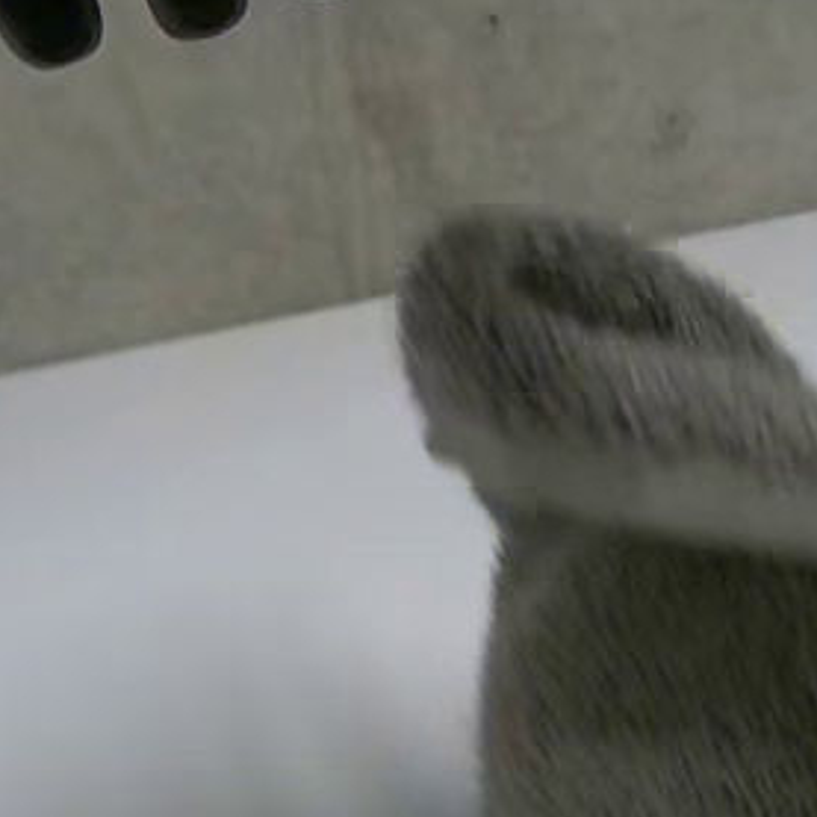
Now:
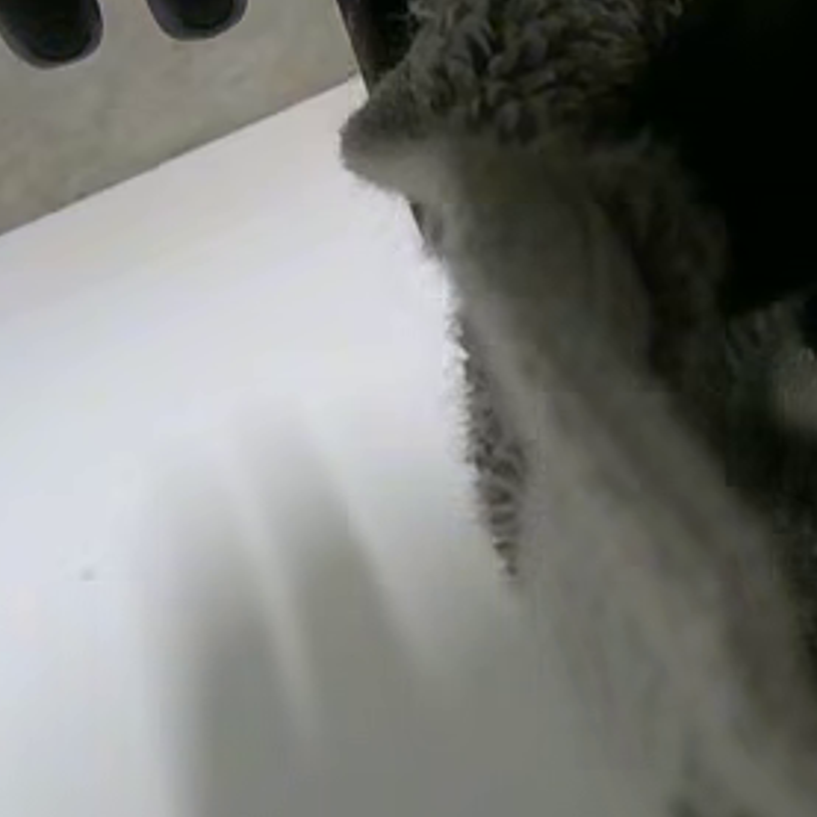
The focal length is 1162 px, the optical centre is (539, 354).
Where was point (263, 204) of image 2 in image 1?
[117, 439]
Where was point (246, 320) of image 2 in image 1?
[61, 561]
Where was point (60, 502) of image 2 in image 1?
out of view
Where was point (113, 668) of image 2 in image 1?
out of view
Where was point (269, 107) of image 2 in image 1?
[154, 337]
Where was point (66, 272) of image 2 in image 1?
out of view
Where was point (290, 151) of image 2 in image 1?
[159, 389]
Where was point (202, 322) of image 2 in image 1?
[18, 554]
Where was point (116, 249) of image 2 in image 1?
out of view
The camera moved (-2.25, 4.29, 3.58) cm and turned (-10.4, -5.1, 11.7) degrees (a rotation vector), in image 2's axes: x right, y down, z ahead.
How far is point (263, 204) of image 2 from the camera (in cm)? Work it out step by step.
Same point in image 1: (117, 439)
Lens distortion: small
Corrected for the turn = (117, 439) rotated by (10.4, 5.1, -11.7) degrees = (235, 301)
Parallax in y = 301 - 204 = 97 px
Pixels from centre = 301 - 354 = -53 px
Depth = (focal length * move down - pixels from centre * move ahead) / parallax = (1162 * 4.29 - (-53) * 3.58) / 97 = (4984.98 - (-189.74)) / 97 = 5174.72 / 97 = 53.3 cm
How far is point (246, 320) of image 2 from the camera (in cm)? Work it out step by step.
Same point in image 1: (61, 561)
Lens distortion: small
Corrected for the turn = (61, 561) rotated by (10.4, 5.1, -11.7) degrees = (214, 424)
Parallax in y = 424 - 320 = 104 px
Pixels from centre = 424 - 354 = 70 px
Depth = (focal length * move down - pixels from centre * move ahead) / parallax = (1162 * 4.29 - 70 * 3.58) / 104 = (4984.98 - 250.6) / 104 = 4734.38 / 104 = 45.5 cm
